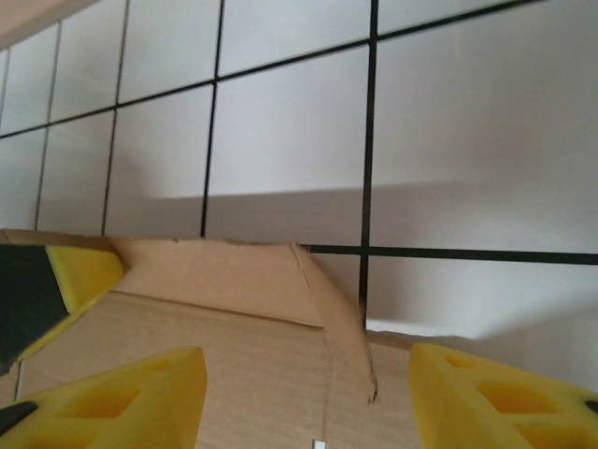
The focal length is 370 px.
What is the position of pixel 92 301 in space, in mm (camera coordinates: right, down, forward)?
(-106, 38, 188)

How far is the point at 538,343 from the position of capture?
12.9 centimetres

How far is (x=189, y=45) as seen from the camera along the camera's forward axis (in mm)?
240

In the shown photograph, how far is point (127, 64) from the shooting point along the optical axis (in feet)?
0.897

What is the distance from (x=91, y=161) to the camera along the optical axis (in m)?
0.284

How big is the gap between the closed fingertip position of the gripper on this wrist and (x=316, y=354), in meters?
0.082

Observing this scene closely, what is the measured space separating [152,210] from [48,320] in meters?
0.091

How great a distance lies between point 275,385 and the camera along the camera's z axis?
18.1 cm

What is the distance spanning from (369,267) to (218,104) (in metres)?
0.134

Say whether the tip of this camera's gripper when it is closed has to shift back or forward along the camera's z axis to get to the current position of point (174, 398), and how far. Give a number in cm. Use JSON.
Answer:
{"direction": "back", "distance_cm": 2.0}

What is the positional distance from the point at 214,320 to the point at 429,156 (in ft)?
0.457

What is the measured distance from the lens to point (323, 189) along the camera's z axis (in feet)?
0.587

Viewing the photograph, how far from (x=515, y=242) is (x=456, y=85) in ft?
0.224

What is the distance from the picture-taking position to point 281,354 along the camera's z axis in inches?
7.11

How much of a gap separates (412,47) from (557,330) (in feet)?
0.420

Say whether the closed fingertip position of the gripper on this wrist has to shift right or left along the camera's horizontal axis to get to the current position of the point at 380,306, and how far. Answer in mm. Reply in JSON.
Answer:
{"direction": "right", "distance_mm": 33}

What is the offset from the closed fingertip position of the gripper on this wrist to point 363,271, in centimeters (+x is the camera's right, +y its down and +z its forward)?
(2.7, -1.5, 7.2)

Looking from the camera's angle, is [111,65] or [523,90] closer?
[523,90]

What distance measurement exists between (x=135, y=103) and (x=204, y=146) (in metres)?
0.087

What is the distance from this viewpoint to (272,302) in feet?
0.610

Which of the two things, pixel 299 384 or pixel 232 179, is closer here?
pixel 299 384

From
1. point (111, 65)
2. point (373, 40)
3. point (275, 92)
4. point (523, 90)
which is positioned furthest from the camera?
point (111, 65)

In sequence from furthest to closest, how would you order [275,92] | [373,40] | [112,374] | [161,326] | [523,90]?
[161,326]
[275,92]
[373,40]
[523,90]
[112,374]

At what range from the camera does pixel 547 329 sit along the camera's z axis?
128 mm

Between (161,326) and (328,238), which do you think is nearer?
(328,238)

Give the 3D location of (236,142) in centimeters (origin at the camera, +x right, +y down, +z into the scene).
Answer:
(-3.5, -4.9, 21.0)

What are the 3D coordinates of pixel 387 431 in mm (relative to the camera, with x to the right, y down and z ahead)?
(37, 84, 152)
